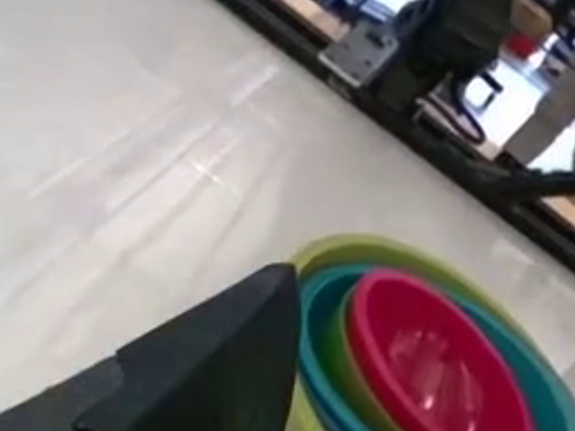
Q: So how far away from us is the magenta-red bowl near (432, 369) in this picture, in millimetres?
A: 352 mm.
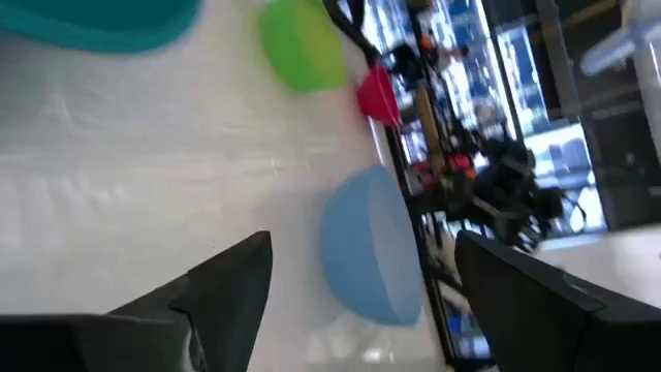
Q: So how far away from us is the spot at pixel (297, 162) in this picture, in millimetres?
A: 394 mm.
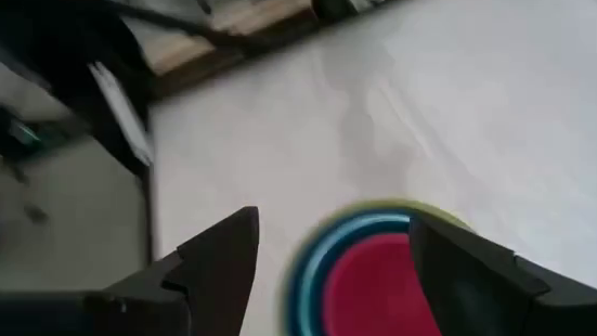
Q: So how far away from us is the bowls near (376, 281) in this picture, in millimetres?
A: 309 mm.
